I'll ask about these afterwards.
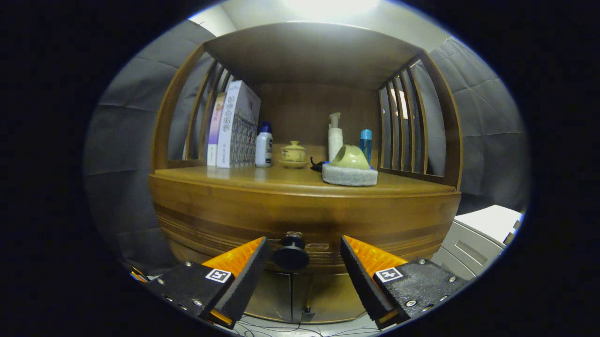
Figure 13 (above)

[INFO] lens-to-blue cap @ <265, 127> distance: 387 millimetres
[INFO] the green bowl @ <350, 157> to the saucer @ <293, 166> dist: 226 millimetres
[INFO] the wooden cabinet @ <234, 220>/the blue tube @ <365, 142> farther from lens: the blue tube
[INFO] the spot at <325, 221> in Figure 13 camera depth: 170 millimetres
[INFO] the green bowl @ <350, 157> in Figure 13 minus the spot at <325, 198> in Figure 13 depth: 30 millimetres
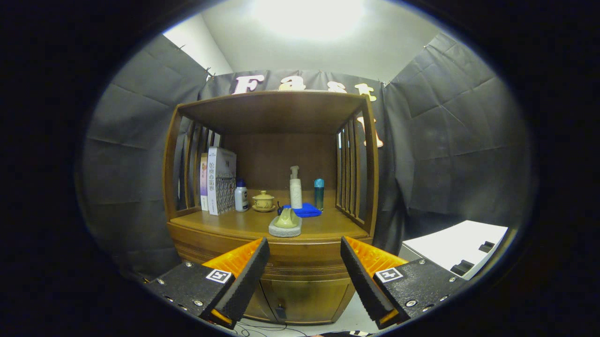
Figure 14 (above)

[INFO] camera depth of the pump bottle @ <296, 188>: 570 millimetres
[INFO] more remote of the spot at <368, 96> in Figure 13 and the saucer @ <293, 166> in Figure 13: the spot at <368, 96> in Figure 13
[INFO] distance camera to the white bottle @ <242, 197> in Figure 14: 511 millimetres
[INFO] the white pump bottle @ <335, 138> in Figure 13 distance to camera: 432 millimetres
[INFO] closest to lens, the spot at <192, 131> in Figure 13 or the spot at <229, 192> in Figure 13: the spot at <229, 192> in Figure 13
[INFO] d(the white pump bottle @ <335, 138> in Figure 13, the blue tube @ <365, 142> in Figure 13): 93 millimetres
